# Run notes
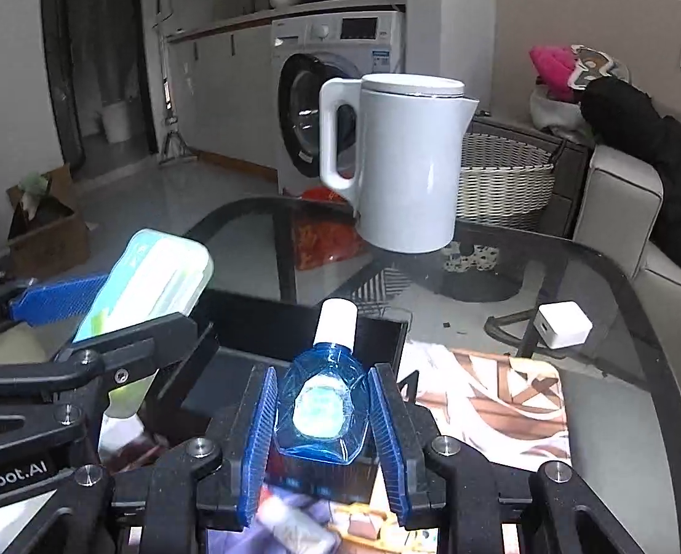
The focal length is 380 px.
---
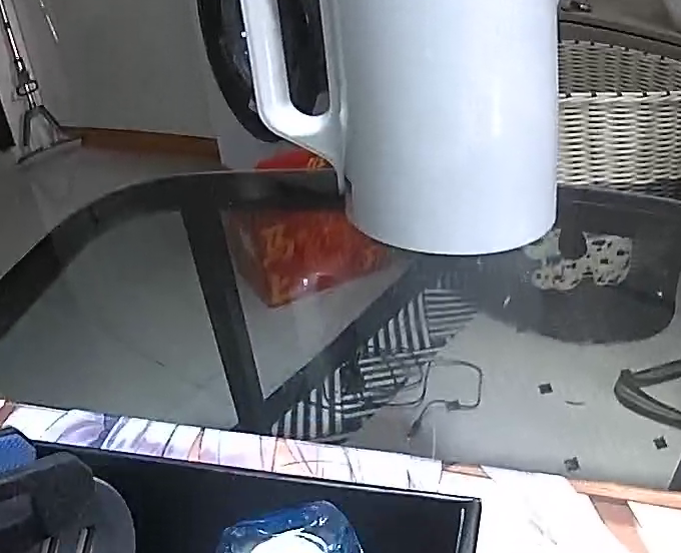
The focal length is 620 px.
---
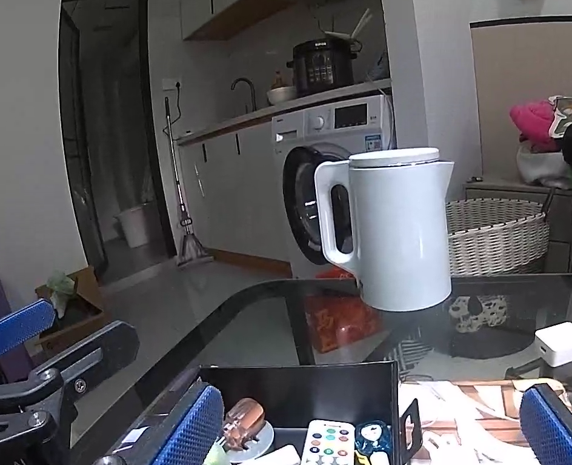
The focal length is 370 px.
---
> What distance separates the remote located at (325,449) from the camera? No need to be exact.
25 cm.
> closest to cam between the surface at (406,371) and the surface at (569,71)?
The surface at (406,371).
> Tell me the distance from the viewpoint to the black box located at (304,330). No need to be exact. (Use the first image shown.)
29 cm.
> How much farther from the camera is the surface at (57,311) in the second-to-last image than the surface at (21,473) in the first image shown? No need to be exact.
33 cm.
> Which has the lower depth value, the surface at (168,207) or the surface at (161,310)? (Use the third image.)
The surface at (161,310).
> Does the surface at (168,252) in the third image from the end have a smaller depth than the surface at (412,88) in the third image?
Yes.
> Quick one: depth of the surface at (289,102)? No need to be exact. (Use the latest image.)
166 cm.
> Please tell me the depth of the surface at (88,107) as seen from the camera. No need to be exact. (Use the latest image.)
305 cm.
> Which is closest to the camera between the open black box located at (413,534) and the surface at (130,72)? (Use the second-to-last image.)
The open black box located at (413,534).
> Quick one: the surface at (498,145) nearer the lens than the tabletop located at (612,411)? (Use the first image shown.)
No.
